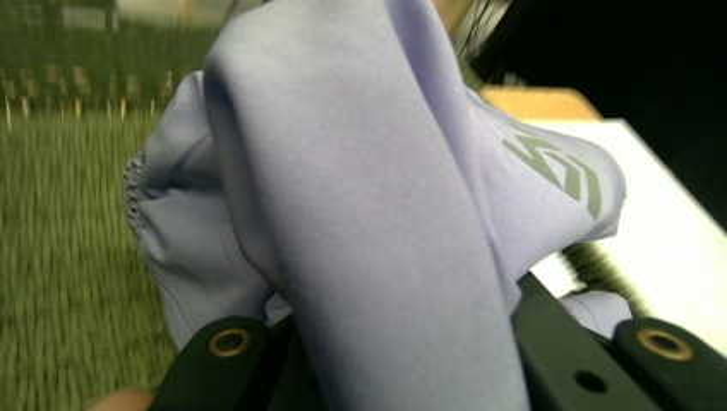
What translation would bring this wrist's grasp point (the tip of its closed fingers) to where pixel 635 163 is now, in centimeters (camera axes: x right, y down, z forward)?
(35.6, -5.9, 38.6)

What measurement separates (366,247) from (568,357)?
0.038 metres

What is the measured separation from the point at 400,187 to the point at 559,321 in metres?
0.039

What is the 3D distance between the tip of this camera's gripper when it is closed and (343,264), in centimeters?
5.5

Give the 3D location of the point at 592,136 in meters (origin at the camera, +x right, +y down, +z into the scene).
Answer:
(0.307, -0.094, 0.496)

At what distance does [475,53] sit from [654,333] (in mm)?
1688

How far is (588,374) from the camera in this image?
0.058 metres

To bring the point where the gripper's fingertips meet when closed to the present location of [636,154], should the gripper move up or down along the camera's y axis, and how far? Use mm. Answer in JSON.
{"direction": "up", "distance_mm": 73}

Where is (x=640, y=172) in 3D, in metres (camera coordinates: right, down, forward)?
(0.367, -0.045, 0.490)

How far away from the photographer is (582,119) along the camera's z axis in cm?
54.7

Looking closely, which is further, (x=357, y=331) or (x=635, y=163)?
(x=635, y=163)

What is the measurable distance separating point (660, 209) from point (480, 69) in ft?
3.912

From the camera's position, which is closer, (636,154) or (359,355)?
(359,355)

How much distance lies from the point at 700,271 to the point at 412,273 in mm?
503

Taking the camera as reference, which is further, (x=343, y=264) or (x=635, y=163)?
(x=635, y=163)

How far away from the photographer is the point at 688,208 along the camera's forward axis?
491mm

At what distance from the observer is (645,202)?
44.7 centimetres

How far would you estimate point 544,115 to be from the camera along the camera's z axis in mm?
512

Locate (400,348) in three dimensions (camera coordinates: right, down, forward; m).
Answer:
(0.006, 0.022, 0.057)

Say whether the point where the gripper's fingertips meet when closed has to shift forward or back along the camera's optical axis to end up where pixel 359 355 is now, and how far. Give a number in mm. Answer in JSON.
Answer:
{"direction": "back", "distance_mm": 55}

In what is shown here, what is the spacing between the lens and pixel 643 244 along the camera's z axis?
397 millimetres

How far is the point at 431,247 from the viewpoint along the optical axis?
0.061 m

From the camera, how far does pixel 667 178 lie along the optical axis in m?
0.512

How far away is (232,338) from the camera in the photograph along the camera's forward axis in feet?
0.233
